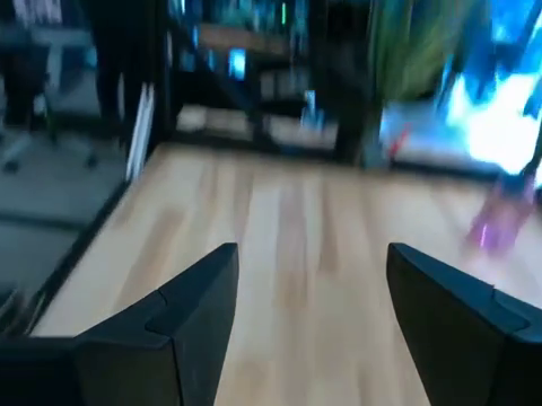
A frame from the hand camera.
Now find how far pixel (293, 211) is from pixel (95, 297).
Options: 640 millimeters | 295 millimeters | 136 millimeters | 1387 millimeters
295 millimeters
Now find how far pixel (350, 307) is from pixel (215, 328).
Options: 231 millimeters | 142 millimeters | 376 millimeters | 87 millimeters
376 millimeters
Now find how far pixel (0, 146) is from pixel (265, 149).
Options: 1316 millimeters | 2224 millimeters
2224 millimeters
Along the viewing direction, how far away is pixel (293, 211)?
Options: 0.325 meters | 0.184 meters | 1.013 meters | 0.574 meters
0.574 meters
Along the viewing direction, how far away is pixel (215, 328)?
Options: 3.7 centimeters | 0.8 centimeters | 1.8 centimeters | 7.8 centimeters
7.8 centimeters
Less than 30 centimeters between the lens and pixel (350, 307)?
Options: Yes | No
No
